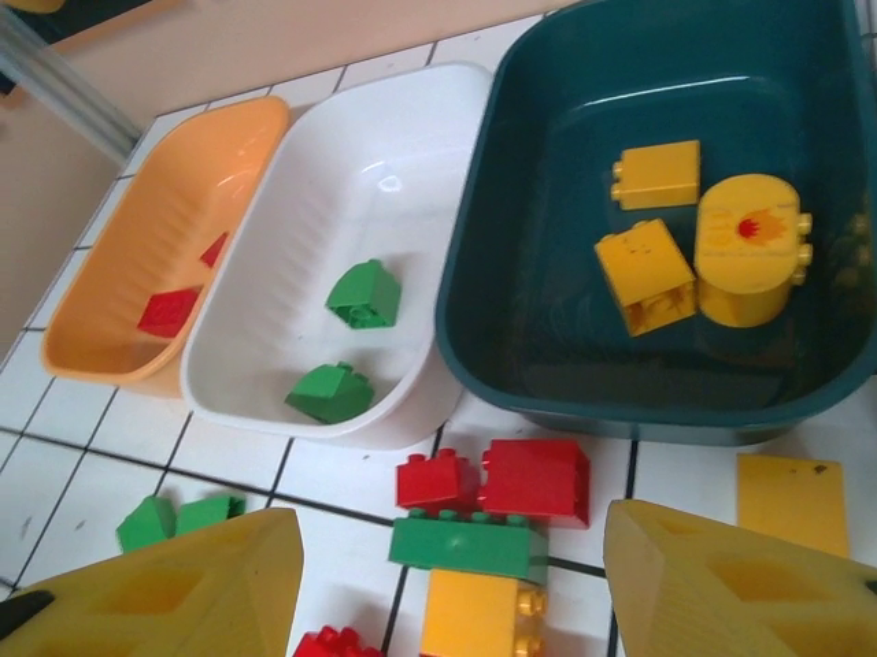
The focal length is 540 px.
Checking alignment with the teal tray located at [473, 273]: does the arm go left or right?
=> right
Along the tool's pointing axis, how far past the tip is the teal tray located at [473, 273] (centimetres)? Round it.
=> approx. 18cm
